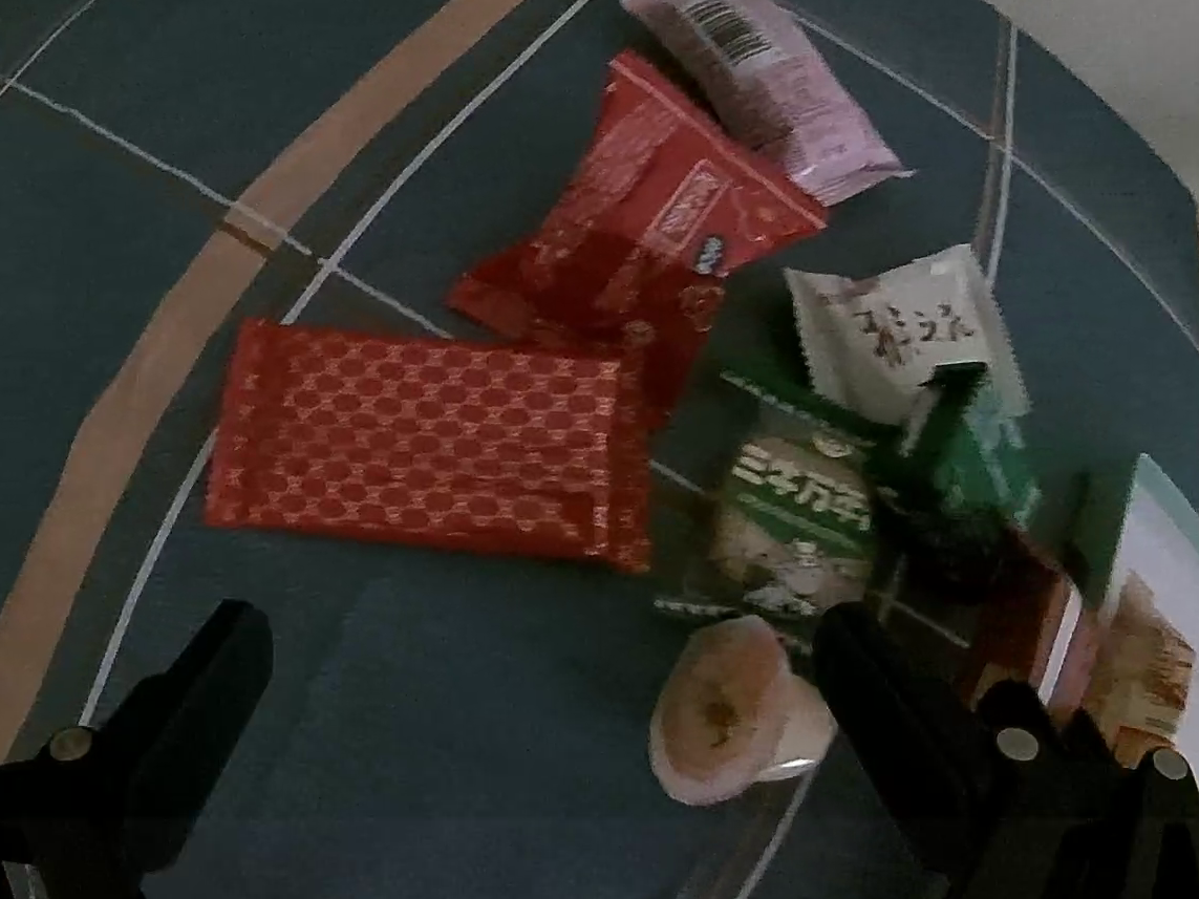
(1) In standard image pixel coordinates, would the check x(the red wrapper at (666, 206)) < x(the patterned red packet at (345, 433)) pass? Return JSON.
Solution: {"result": "no"}
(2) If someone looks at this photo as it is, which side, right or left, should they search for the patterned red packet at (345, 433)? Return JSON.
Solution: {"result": "left"}
